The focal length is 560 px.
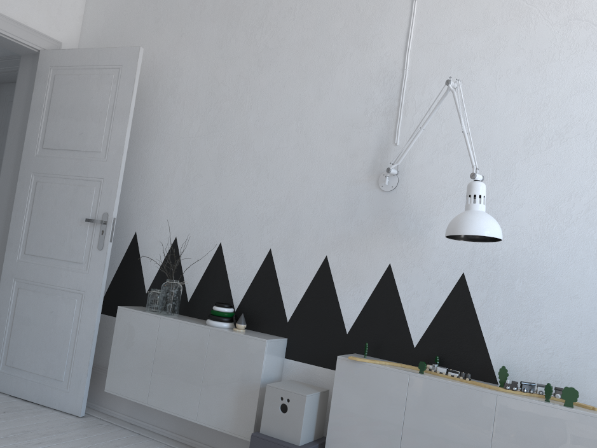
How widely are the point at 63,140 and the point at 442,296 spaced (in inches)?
92.5

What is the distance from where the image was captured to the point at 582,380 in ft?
6.61

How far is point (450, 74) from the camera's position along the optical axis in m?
2.43

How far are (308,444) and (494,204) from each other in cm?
124

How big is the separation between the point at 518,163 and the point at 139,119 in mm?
2184

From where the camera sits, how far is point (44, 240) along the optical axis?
3.28 meters

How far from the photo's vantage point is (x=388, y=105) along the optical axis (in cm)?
256

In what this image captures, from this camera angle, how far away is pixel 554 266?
6.94 feet

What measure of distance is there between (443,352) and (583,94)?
3.73ft

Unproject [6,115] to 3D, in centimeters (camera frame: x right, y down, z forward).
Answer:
(-223, -83, 433)

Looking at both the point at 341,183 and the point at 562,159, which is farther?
the point at 341,183

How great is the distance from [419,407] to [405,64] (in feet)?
4.82

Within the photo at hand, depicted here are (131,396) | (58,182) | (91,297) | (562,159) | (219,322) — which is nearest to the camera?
(562,159)

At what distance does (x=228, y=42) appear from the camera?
311cm

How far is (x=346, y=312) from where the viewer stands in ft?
8.27

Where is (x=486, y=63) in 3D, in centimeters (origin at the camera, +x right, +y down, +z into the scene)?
(78, -67, 236)

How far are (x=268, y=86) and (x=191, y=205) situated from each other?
2.49 feet

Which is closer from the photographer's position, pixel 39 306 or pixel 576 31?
pixel 576 31

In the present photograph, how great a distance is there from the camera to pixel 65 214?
3.24 m

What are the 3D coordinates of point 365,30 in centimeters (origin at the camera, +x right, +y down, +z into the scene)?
(32, -91, 268)

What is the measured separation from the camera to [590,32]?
85.4 inches

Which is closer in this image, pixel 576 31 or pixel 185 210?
pixel 576 31

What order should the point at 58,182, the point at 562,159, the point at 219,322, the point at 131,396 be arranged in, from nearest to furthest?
the point at 562,159 < the point at 219,322 < the point at 131,396 < the point at 58,182
